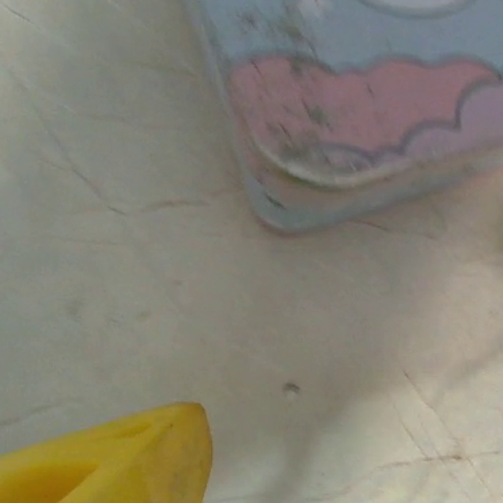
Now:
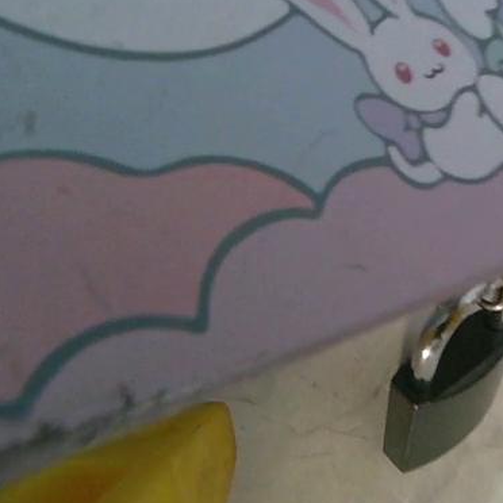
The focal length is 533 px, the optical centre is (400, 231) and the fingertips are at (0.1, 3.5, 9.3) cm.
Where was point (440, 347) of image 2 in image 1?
out of view
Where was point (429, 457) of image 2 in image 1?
out of view
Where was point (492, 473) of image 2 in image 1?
out of view
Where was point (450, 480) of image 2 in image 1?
out of view
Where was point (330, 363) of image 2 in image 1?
[482, 216]
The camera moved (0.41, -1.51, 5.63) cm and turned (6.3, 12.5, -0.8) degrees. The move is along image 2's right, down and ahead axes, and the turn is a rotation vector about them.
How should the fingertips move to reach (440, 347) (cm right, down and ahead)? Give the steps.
Same point in image 1: out of view, so can't triangulate
Estimated depth ~ 9.8 cm
Right of the camera = (x - centre x) * depth / focal length = (440 - 400) * 9.8 / 533 = 0.7 cm
Down from the camera = (y - centre y) * depth / focal length = (347 - 231) * 9.8 / 533 = 2.1 cm
From the fingertips = (right, down, depth) - fingertips = (0.7, 2.1, 9.8) - (0.1, 3.5, 9.3) = (0.6, -1.4, 0.5) cm
Is that point where the fingertips would close? maybe
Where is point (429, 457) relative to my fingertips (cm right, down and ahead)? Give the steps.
Same point in image 1: out of view, so can't triangulate
Estimated depth ~ 11.3 cm
Right of the camera = (x - centre x) * depth / focal length = (429 - 400) * 11.3 / 533 = 0.6 cm
Down from the camera = (y - centre y) * depth / focal length = (457 - 231) * 11.3 / 533 = 4.8 cm
From the fingertips = (right, down, depth) - fingertips = (0.6, 4.8, 11.3) - (0.1, 3.5, 9.3) = (0.5, 1.3, 2.0) cm
Is that point where the fingertips would close? no
